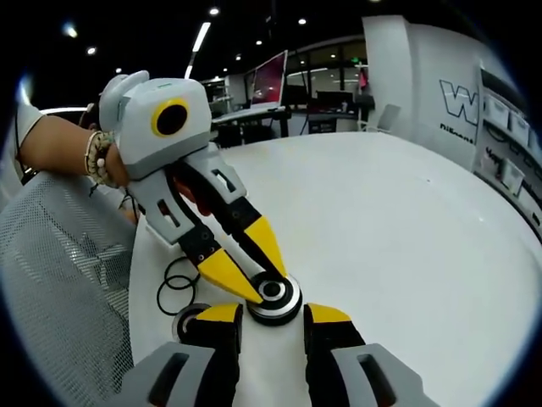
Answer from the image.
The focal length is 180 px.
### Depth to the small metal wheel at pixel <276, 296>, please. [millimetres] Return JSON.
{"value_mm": 120}

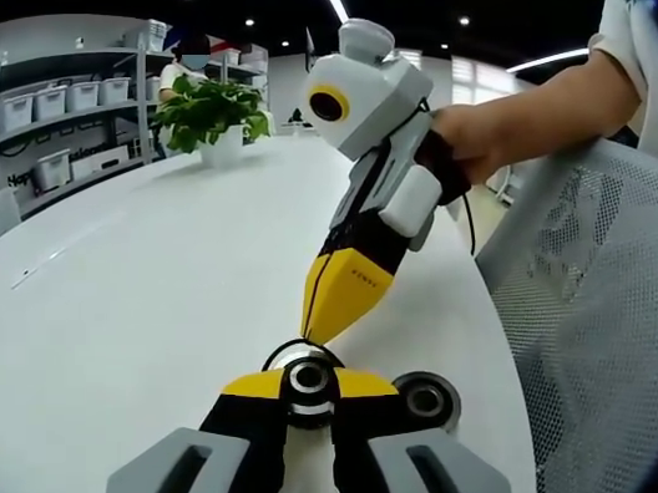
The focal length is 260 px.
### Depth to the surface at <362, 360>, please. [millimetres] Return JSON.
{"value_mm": 154}

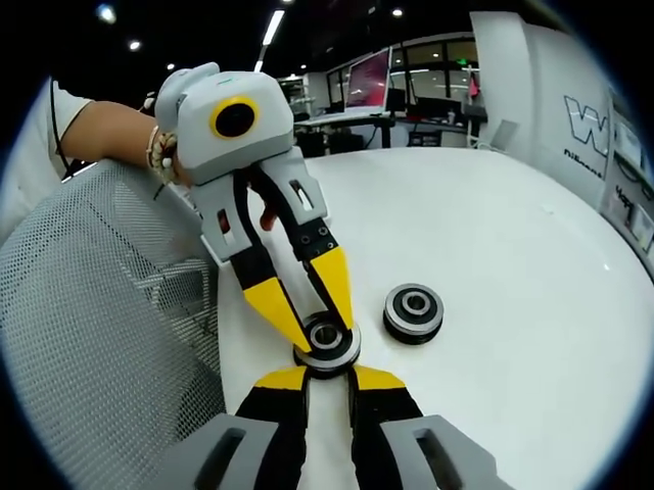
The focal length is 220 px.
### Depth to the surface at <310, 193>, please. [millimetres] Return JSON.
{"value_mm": 132}

